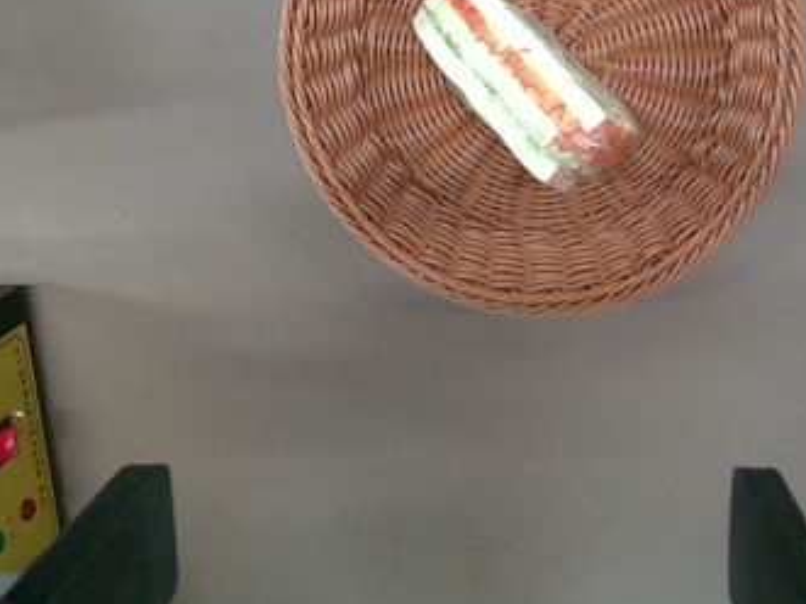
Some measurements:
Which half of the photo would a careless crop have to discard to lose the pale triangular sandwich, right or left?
Right
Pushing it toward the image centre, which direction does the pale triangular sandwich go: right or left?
Left
